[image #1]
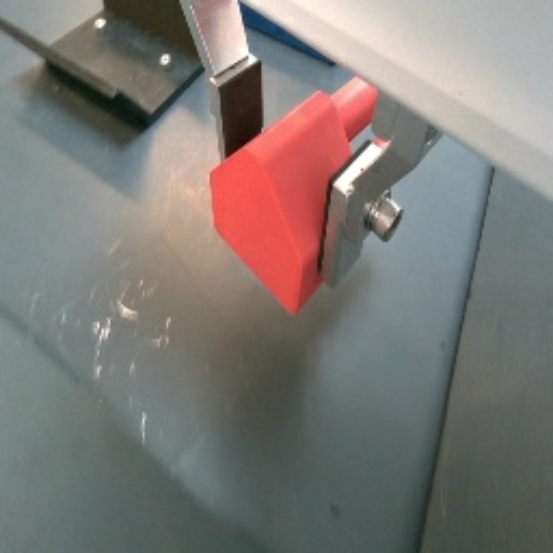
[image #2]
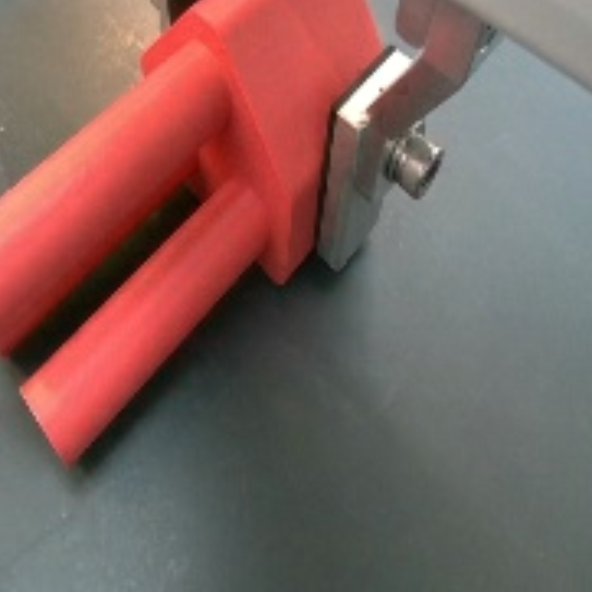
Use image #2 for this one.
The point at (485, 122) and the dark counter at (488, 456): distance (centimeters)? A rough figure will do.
approx. 9 cm
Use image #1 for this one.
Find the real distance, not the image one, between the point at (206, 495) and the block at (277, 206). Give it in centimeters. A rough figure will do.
approx. 11 cm
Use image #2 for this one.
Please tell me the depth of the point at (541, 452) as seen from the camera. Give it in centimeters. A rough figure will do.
approx. 13 cm
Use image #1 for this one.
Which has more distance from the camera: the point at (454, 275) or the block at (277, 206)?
the point at (454, 275)
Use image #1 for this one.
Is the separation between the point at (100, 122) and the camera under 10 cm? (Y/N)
N
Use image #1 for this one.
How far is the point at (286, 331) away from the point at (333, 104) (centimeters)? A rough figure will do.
approx. 10 cm
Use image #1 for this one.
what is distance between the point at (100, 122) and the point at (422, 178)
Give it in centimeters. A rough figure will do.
approx. 26 cm
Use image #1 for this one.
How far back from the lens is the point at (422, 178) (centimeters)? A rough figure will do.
approx. 26 cm
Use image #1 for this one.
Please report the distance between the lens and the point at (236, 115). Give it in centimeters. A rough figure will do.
approx. 15 cm
